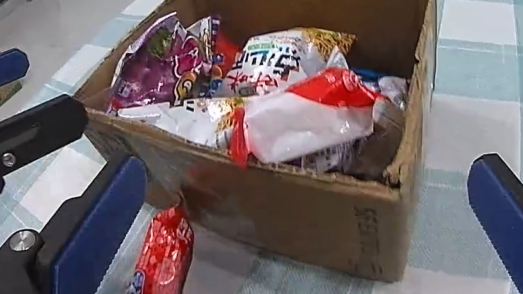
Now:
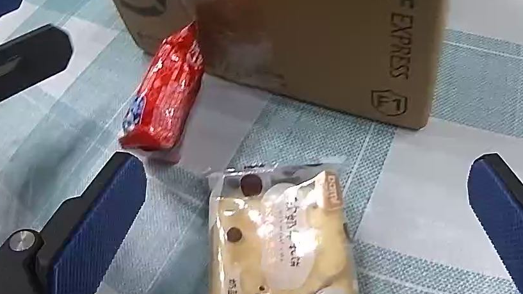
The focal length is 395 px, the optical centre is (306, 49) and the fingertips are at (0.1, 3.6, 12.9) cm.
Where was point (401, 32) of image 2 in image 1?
[368, 234]
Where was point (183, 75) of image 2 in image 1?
[175, 250]
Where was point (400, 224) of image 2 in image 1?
out of view
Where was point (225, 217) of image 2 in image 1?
out of view
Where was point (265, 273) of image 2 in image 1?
out of view
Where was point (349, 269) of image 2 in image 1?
out of view
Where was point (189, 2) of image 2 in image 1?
[173, 181]
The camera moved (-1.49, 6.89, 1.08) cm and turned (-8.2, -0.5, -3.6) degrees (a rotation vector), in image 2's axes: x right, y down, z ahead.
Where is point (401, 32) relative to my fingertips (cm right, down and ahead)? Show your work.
Match in image 1: (368, 234)
Lens distortion: too large to triangulate
Depth ≈ 16.6 cm
Right of the camera = (x - centre x) × depth / focal length = (401 - 306) × 16.6 / 395 = 4.0 cm
Down from the camera = (y - centre y) × depth / focal length = (32 - 49) × 16.6 / 395 = -0.7 cm
Offset = (right, down, depth) - fingertips = (4.0, -0.7, 16.6) - (0.1, 3.6, 12.9) = (3.9, -4.3, 3.7) cm
If I closed now, would that point be between the fingertips? no
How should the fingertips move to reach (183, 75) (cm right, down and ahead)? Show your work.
Match in image 1: (175, 250)
Lens distortion: too large to triangulate
Depth ≈ 20.4 cm
Right of the camera ≈ -6.6 cm
Down from the camera ≈ 1.4 cm
Offset = (right, down, depth) - fingertips = (-6.6, 1.4, 20.4) - (0.1, 3.6, 12.9) = (-6.7, -2.2, 7.5) cm
If I closed now, would that point be between the fingertips? no
